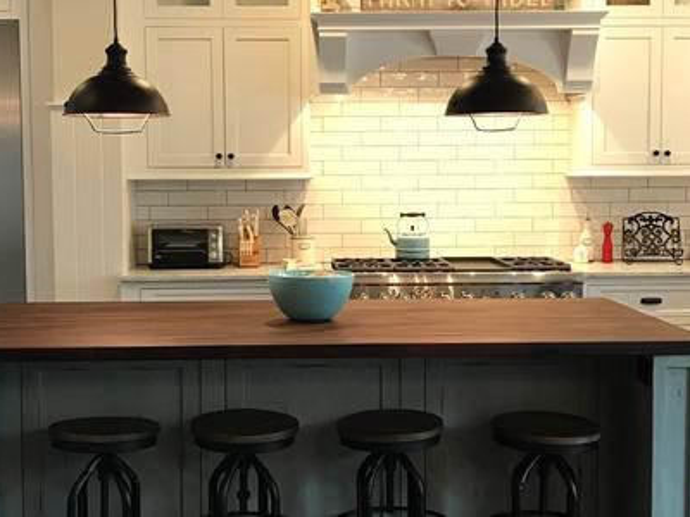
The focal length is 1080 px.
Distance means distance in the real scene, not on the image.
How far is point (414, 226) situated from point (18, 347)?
3.04 m

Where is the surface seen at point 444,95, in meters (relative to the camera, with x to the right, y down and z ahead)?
(0.52, -0.85, 5.66)

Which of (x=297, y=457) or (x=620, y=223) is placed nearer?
(x=297, y=457)

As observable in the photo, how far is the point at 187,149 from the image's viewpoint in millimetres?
5326

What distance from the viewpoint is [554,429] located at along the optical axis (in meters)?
3.05

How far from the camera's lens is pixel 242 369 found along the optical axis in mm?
3305

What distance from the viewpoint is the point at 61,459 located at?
10.9 ft

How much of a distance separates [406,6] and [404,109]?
0.62 m

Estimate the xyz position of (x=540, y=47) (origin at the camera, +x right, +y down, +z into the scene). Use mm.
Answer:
(952, -1027, 5263)

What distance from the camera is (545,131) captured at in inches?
224

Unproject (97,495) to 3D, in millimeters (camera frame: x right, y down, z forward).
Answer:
(-772, 740, 3360)

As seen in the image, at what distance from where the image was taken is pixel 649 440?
312 centimetres

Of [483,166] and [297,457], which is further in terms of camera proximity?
[483,166]

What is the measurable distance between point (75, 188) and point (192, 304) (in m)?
1.68

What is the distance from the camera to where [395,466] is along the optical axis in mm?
3113

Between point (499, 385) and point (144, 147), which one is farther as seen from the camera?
point (144, 147)

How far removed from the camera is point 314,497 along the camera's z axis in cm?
337

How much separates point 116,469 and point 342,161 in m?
2.95

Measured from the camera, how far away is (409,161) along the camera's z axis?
5696mm

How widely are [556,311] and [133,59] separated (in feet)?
8.80

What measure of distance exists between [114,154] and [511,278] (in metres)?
1.98
